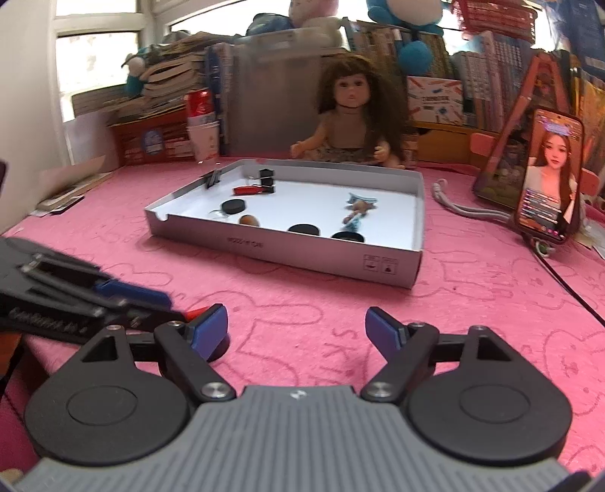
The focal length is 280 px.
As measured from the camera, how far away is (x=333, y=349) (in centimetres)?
17.2

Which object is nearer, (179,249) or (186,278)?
(186,278)

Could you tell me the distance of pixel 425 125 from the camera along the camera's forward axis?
0.503m

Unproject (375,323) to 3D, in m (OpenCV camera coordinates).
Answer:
(0.034, 0.037, 0.119)

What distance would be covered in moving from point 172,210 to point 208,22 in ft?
2.712

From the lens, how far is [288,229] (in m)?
0.293

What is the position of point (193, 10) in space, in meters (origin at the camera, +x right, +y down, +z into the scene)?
(-0.378, -0.826, 0.701)

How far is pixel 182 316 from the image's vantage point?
17.4cm

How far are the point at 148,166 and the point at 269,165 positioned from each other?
0.454 metres

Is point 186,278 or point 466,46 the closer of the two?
point 186,278

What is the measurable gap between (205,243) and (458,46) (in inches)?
28.15

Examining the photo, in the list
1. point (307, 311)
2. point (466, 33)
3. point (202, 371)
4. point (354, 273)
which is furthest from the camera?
point (466, 33)

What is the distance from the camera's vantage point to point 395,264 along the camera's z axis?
210mm

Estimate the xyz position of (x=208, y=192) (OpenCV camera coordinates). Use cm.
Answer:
(-13.8, -7.5, 41.2)

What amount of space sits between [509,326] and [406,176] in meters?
0.276

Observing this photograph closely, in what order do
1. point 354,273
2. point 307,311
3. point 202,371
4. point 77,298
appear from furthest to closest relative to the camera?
point 354,273 > point 307,311 > point 77,298 > point 202,371

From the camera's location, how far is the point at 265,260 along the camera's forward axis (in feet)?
0.857

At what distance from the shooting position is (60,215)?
445 millimetres

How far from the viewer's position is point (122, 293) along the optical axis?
158 mm

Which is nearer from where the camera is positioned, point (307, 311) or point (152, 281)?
point (307, 311)

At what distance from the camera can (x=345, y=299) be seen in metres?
0.213

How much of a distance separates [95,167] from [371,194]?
73.8 centimetres

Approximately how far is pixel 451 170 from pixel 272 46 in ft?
1.602
